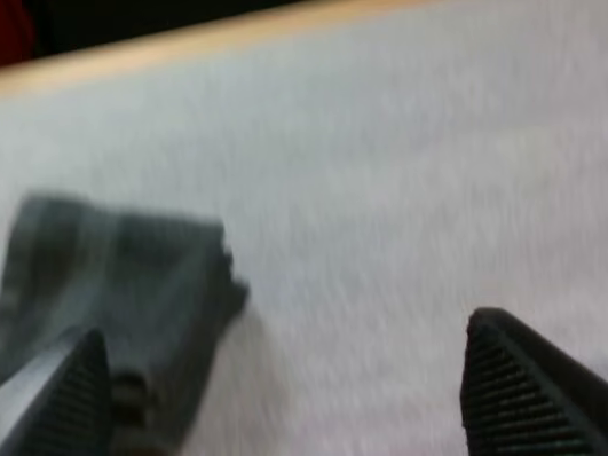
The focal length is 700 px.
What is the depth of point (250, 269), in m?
0.546
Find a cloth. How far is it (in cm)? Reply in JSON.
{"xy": [145, 278], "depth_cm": 46.3}
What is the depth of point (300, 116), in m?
0.683
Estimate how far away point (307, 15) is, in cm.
82.5
